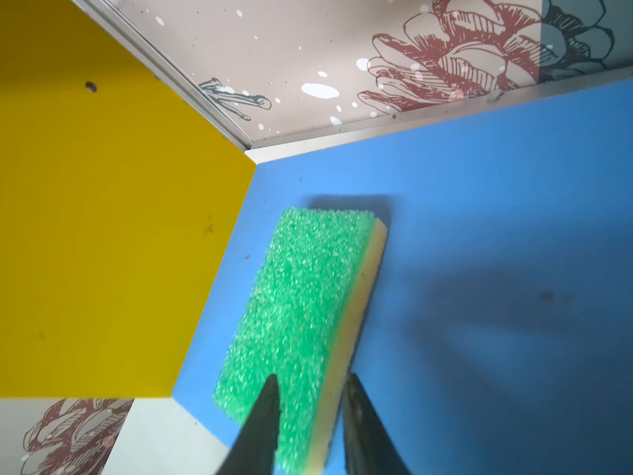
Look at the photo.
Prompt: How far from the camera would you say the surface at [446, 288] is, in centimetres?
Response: Roughly 12 cm.

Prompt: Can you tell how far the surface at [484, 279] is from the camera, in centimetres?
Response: Approximately 12 cm.

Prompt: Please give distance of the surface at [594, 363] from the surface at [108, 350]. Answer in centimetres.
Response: Approximately 24 cm.

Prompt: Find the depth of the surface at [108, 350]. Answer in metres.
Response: It's about 0.17 m away.

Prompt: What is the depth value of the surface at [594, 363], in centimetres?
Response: That's 9 cm.

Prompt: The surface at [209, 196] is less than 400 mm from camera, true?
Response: yes

